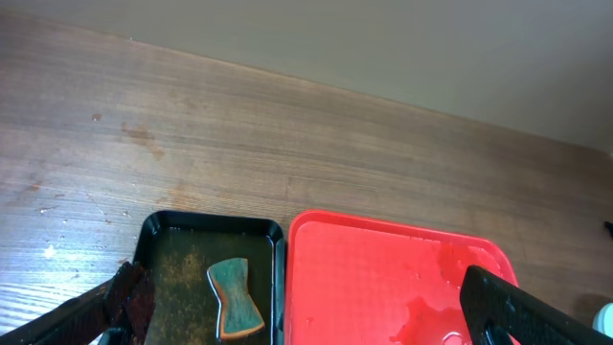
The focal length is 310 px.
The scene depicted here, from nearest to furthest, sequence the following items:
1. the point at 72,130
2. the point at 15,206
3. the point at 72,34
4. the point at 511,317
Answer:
the point at 511,317 < the point at 15,206 < the point at 72,130 < the point at 72,34

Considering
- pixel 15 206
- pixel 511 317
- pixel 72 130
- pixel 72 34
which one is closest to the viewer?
pixel 511 317

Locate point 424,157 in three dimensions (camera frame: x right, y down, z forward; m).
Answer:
(0.256, -0.034, 0.673)

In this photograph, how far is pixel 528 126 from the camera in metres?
0.828

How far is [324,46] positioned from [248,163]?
0.304 m

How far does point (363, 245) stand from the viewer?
50.5 cm

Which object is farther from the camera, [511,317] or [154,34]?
[154,34]

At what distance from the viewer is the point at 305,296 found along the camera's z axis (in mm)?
435

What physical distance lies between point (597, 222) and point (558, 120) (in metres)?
0.273

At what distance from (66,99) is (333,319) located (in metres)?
0.555

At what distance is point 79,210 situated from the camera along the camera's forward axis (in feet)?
1.384

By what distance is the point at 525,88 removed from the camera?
72.7 cm

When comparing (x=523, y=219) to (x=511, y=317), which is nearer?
(x=511, y=317)

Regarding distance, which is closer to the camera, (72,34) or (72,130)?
(72,130)

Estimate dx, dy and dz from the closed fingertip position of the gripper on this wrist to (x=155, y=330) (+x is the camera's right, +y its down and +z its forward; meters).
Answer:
(-0.179, 0.153, 0.271)

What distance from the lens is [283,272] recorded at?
43.7 centimetres

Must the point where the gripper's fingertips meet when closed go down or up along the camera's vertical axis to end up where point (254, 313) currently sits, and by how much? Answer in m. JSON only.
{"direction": "down", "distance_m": 0.139}

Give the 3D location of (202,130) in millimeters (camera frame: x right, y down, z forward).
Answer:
(-186, -76, 554)

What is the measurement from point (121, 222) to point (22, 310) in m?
0.133

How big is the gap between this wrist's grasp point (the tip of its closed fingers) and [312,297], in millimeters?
370

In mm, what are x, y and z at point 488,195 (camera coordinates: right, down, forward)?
(386, 49, 658)

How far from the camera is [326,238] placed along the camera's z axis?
0.495 m

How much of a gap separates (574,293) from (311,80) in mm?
669

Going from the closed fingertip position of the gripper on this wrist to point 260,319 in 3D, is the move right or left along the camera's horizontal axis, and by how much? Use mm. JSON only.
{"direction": "left", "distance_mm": 56}

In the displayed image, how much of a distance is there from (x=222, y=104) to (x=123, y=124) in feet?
0.575

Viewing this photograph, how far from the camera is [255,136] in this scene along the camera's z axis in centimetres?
57.8

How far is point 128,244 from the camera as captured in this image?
41.3 centimetres
